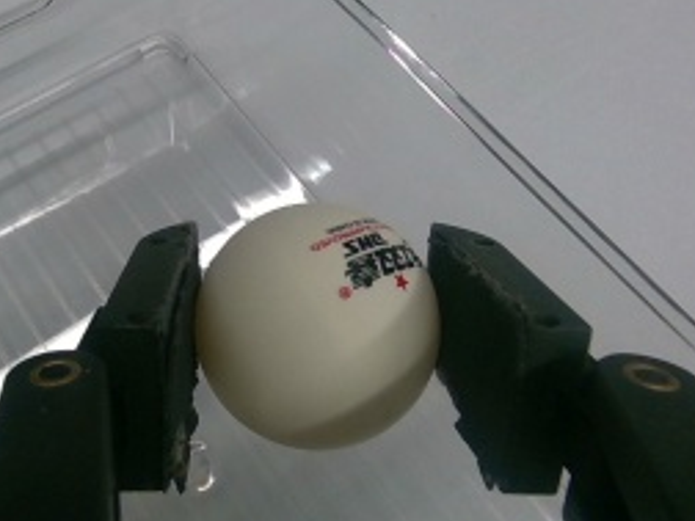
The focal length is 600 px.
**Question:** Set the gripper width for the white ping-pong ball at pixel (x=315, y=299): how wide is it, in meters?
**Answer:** 0.033m.

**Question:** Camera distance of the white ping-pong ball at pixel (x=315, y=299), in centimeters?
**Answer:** 7.1cm.

